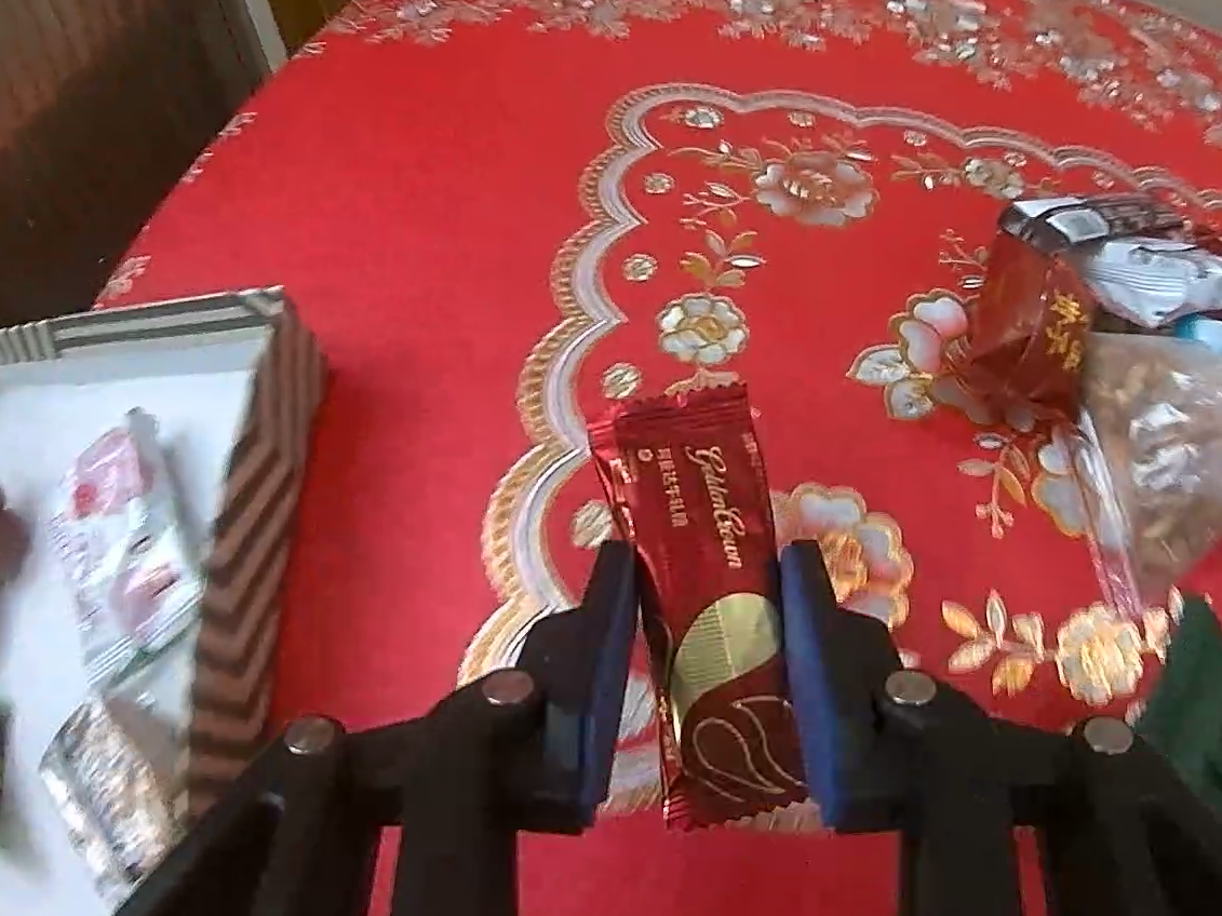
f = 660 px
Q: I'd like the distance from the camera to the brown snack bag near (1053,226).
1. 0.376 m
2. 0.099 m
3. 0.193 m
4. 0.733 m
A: 3. 0.193 m
